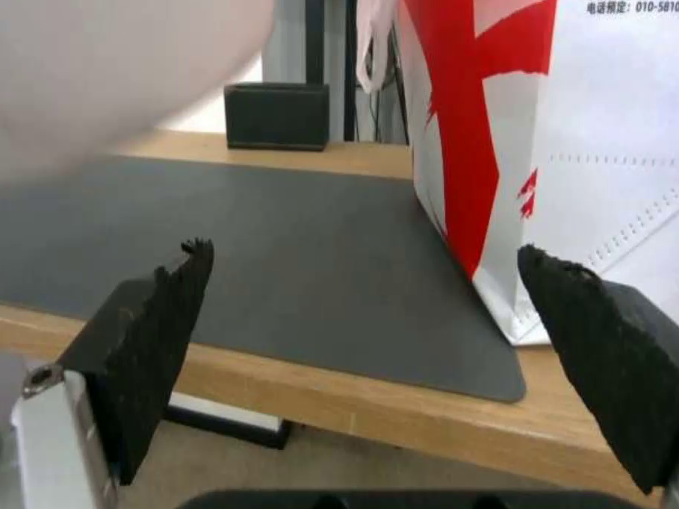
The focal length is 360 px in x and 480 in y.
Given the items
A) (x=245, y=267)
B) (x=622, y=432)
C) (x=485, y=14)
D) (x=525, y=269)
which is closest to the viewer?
(x=622, y=432)

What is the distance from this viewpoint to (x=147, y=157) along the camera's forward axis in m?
0.669

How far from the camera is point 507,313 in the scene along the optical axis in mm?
242

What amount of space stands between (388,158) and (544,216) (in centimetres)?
49.8

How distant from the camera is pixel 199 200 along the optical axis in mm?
486

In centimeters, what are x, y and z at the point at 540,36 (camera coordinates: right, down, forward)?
(11.2, -9.1, 20.4)

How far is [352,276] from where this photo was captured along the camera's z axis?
329 mm

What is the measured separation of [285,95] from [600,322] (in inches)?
27.07

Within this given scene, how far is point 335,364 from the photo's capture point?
23.7 centimetres

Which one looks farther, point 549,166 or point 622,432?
point 549,166

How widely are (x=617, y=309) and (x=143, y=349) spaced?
0.110 metres

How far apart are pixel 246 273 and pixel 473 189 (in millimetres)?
198

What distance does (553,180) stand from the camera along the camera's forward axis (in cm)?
21.8

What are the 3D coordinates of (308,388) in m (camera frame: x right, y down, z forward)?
(-0.019, 0.062, 0.226)

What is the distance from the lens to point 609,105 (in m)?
0.204

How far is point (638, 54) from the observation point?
7.76 inches

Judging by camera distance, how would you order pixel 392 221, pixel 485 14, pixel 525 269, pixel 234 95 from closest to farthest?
pixel 525 269, pixel 485 14, pixel 392 221, pixel 234 95

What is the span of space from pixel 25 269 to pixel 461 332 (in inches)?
15.30

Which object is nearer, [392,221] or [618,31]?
[618,31]

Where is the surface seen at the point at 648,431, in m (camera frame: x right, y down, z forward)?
(0.067, 0.029, 0.079)

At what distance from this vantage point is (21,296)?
300 mm

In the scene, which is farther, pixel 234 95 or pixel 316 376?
pixel 234 95

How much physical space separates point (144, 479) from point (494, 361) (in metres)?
1.264
